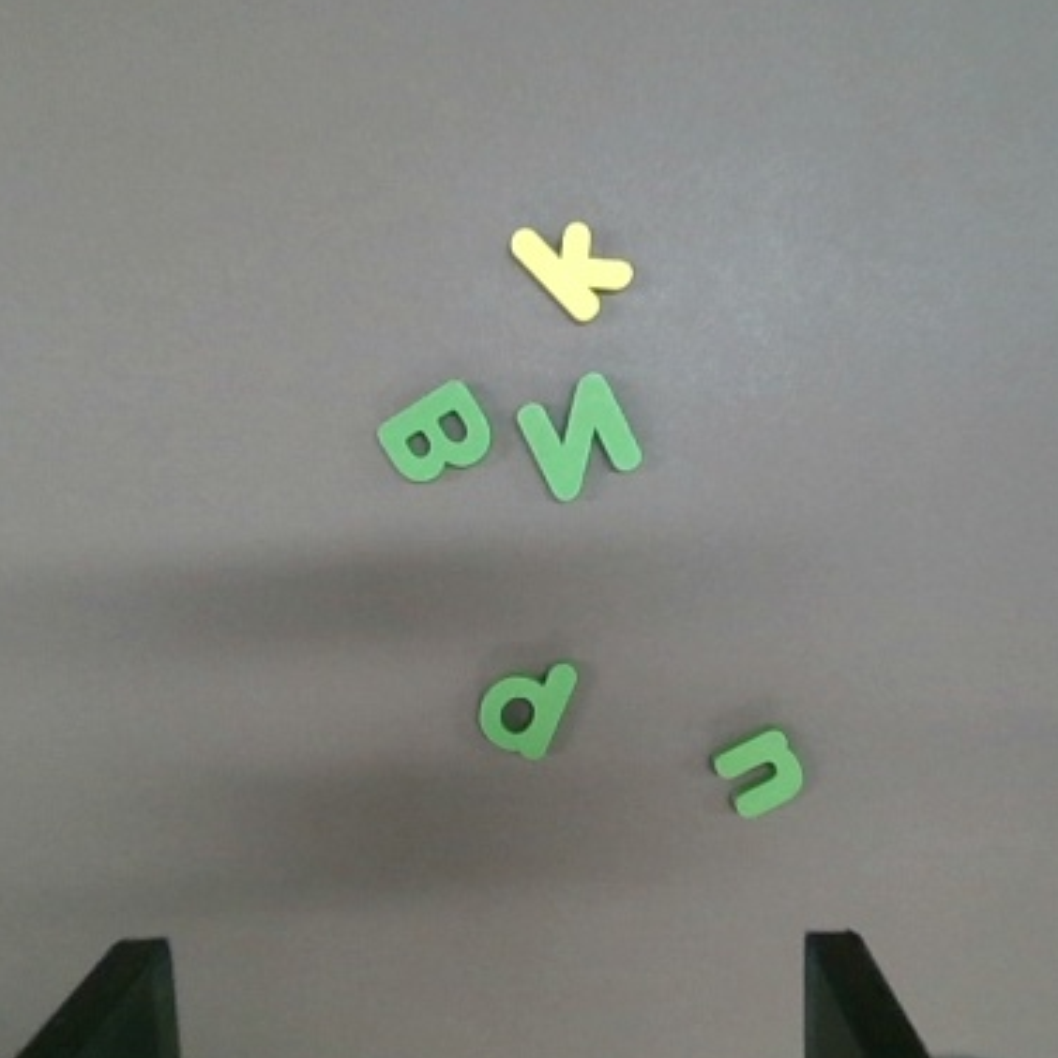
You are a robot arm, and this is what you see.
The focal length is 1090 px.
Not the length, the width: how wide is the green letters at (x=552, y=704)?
About 2.4cm.
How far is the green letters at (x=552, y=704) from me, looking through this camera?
About 33.8cm.
